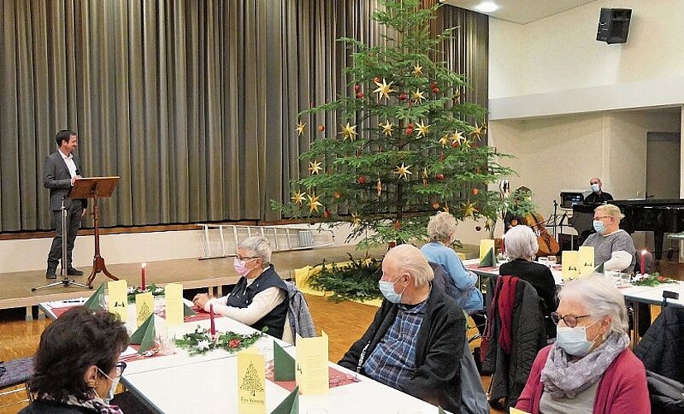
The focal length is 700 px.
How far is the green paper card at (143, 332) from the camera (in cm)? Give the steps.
Endpoints: (154, 316), (129, 343)
Physical size ≈ 16.2 cm
Size in pixels = √((154 - 129)² + (343 - 316)²) = 37 px
Distance from the camera = focal length × physical size / size in pixels = 700 × 16.2 / 37 = 306.5 cm
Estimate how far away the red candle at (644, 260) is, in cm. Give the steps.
Endpoints: (645, 249), (642, 274)
Physical size ≈ 18.2 cm
Size in pixels = √((645 - 642)² + (274 - 249)²) = 25 px
Distance from the camera = focal length × physical size / size in pixels = 700 × 18.2 / 25 = 509.6 cm
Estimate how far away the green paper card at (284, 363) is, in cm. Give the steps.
Endpoints: (276, 341), (276, 381)
Physical size ≈ 14.7 cm
Size in pixels = 381 - 341 = 40 px
Distance from the camera = focal length × physical size / size in pixels = 700 × 14.7 / 40 = 257.2 cm
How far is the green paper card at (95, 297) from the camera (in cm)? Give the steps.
Endpoints: (105, 283), (86, 306)
Physical size ≈ 16.0 cm
Size in pixels = √((105 - 86)² + (306 - 283)²) = 30 px
Distance from the camera = focal length × physical size / size in pixels = 700 × 16.0 / 30 = 373.3 cm
